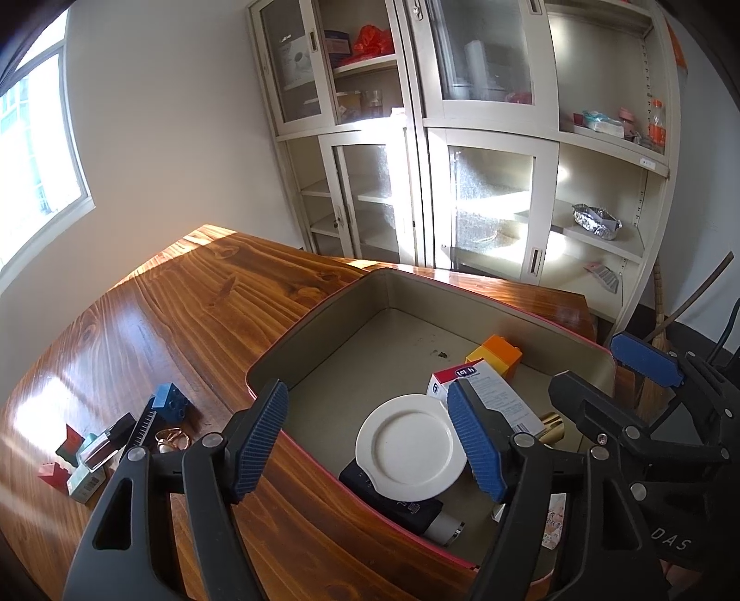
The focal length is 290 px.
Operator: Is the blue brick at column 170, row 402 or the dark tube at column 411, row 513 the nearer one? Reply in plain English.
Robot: The dark tube sits closer.
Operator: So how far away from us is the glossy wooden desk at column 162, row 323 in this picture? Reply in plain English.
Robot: It's about 36.9 centimeters away.
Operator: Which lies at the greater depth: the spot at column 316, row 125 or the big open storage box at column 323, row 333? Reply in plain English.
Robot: It would be the spot at column 316, row 125.
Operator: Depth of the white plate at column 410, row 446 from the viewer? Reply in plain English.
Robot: I'd estimate 15.0 centimeters.
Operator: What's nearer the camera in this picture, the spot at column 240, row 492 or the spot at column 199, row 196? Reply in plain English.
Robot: It's the spot at column 240, row 492.
